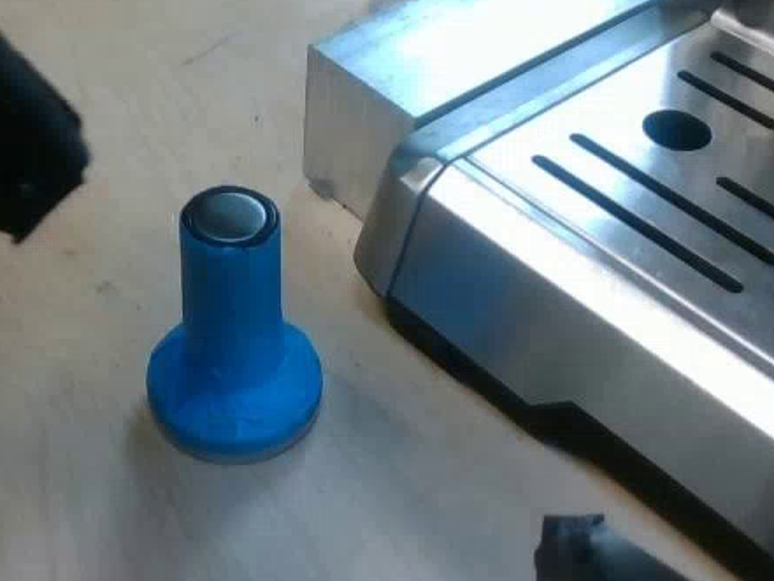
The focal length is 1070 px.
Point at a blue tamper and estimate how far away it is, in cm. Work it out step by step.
Position in the image: (234, 358)
Opposite edges: (234, 186), (234, 460)
Apparent size = 460 - 186 = 274 px
True size ≈ 7.5 cm
Depth = focal length · true size / apparent size = 1070 · 7.5 / 274 = 29.3 cm
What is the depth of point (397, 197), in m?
0.303
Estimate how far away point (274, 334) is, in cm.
28.7
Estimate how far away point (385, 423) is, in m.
0.309
